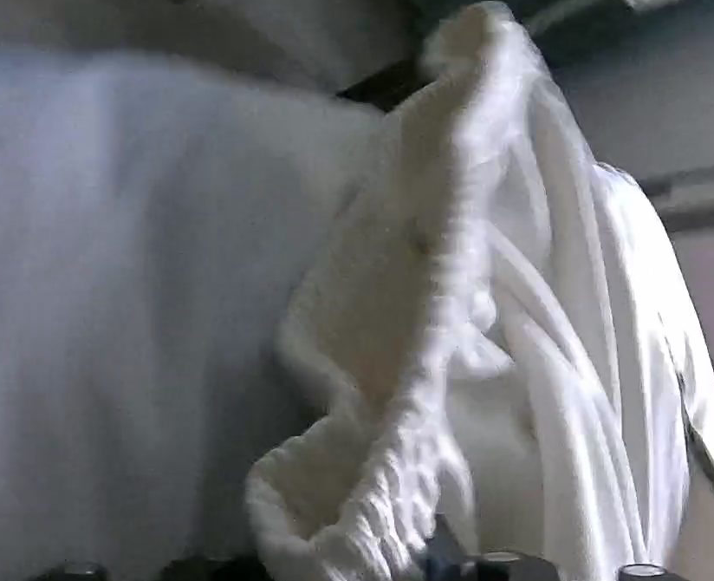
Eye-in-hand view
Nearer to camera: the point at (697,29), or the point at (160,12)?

the point at (160,12)

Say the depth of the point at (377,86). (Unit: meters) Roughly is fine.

1.1m

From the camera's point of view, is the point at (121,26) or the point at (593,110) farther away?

the point at (593,110)

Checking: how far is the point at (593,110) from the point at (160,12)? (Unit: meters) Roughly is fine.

1.3m

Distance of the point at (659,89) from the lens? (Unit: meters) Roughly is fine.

1.6m

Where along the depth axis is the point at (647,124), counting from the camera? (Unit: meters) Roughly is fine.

1.7m

